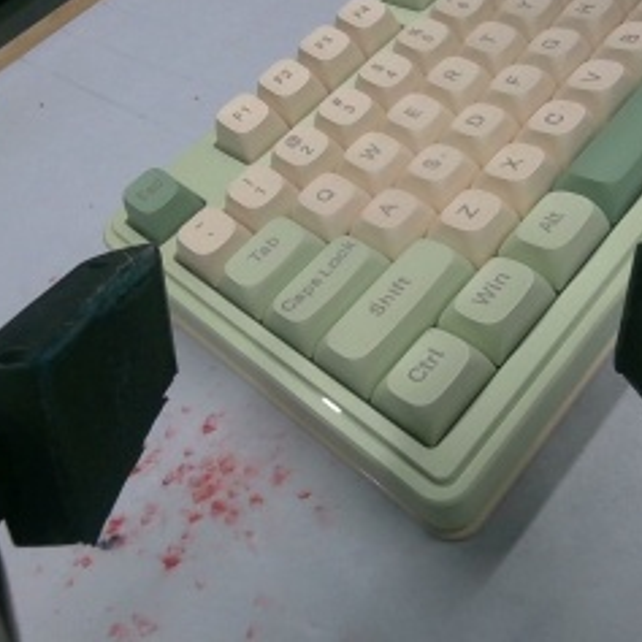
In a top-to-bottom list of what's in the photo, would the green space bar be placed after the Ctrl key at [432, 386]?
no
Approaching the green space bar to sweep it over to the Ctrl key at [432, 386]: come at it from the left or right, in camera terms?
right
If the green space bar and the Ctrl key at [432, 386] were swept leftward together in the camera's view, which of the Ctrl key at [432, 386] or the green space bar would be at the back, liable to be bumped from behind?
the green space bar
